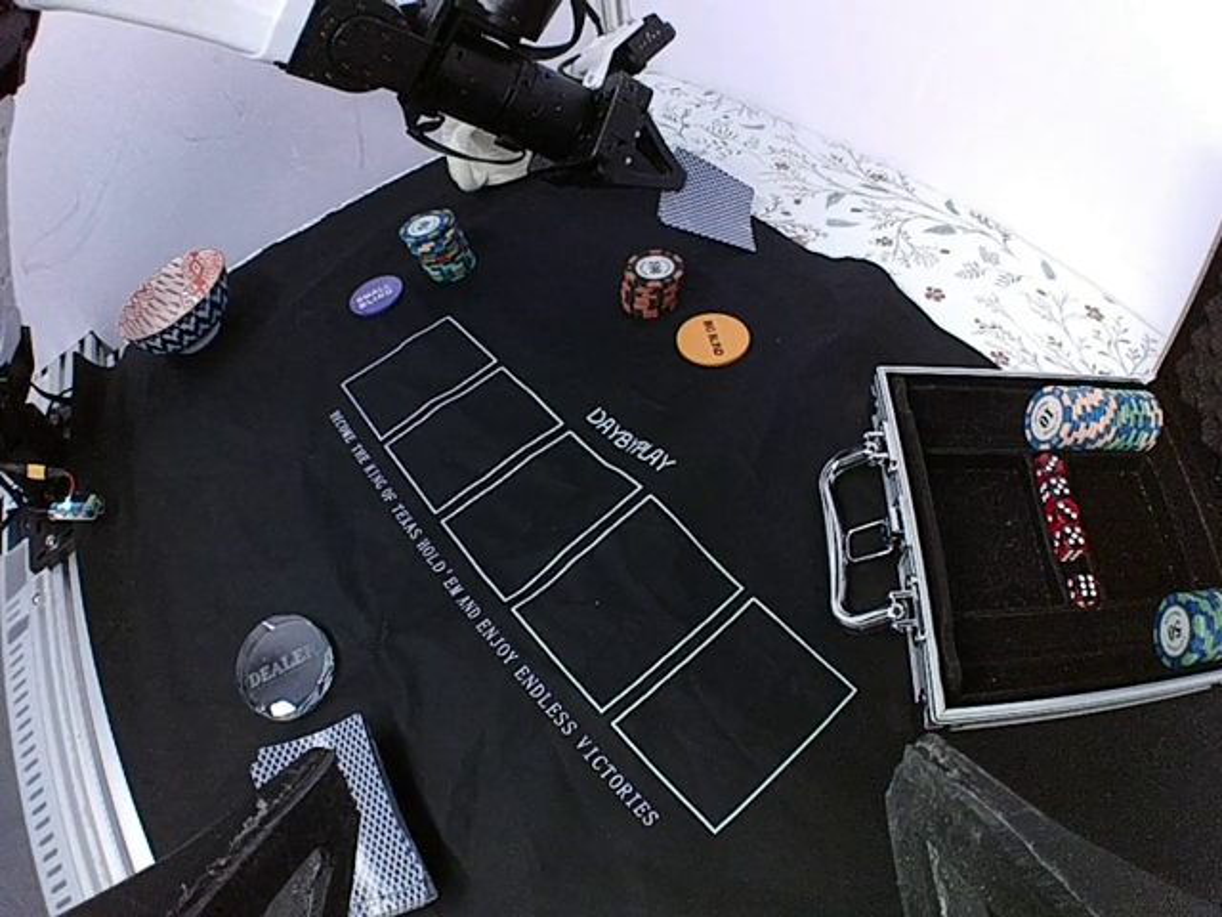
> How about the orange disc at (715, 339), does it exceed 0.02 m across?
Yes.
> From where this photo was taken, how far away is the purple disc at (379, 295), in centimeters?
It's roughly 49 cm from the lens.
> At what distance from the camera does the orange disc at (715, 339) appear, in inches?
The depth is 17 in.
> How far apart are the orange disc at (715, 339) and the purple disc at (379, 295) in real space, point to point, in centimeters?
I'd say 27 cm.
